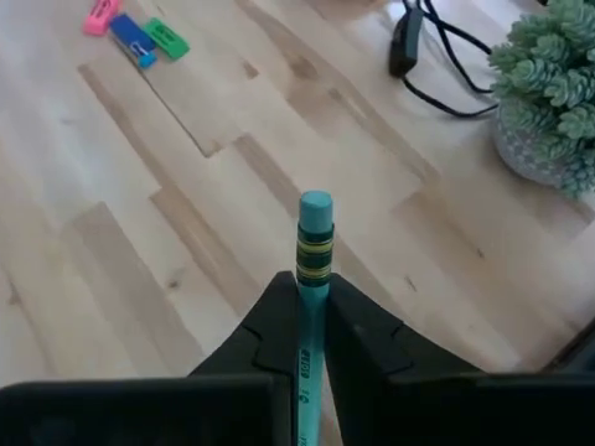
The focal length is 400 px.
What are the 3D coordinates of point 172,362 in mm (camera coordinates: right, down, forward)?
(-87, 97, 277)

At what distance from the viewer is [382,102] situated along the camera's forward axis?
1.176ft

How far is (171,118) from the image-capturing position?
346mm

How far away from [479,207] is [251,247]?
0.183 meters

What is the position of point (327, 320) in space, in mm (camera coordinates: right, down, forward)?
(7, 22, 91)

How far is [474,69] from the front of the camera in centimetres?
37.1

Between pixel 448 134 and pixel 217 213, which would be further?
pixel 448 134

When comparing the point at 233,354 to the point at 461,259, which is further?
the point at 461,259

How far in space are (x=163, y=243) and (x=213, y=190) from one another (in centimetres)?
5.8

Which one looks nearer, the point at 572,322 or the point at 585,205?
the point at 572,322

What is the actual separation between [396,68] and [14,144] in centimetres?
33.8

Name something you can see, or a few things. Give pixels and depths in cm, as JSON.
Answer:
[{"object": "teal pencil", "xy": [312, 297], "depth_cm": 9.6}]

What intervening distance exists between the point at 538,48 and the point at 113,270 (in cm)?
32.5

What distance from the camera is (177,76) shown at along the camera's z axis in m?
0.362

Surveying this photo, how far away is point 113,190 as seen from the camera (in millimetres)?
321

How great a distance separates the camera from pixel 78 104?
34.8 centimetres

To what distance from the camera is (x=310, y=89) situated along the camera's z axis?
36.1cm

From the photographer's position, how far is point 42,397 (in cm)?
3.4
